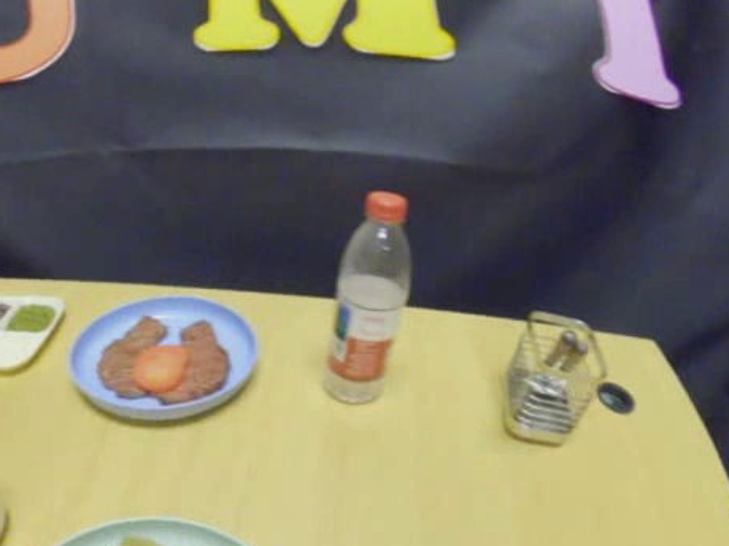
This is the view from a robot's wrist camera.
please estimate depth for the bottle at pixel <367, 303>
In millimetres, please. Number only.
446
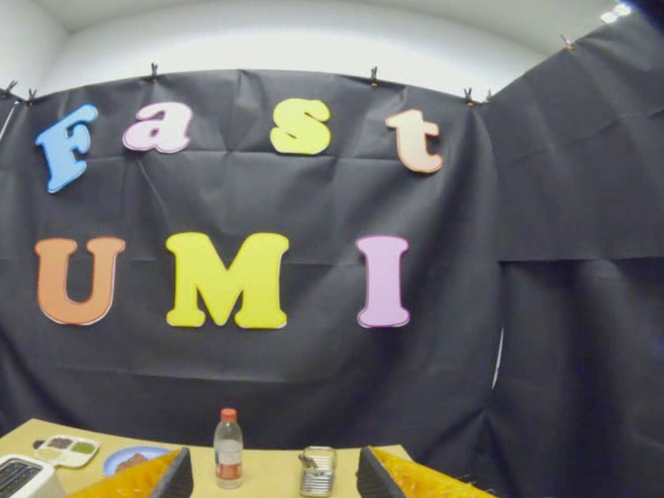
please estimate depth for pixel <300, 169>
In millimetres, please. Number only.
1015
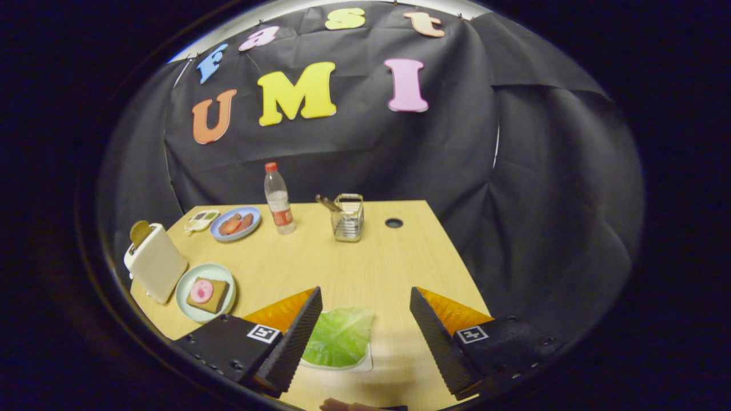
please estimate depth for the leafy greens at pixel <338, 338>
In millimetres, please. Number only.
201
